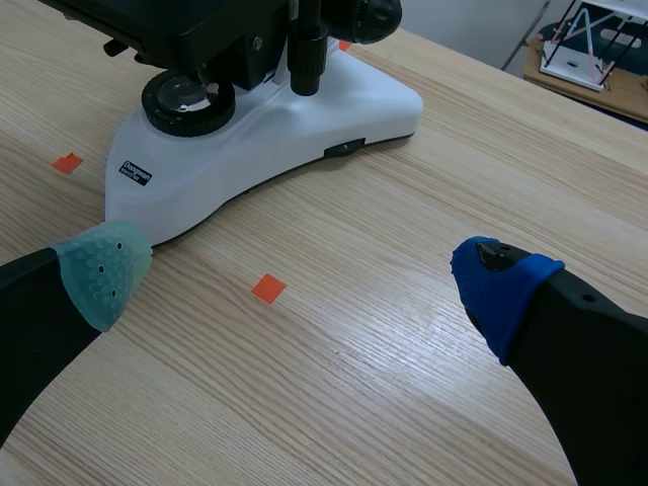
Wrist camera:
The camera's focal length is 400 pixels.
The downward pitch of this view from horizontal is 59°.
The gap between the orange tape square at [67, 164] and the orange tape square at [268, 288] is 0.197m.
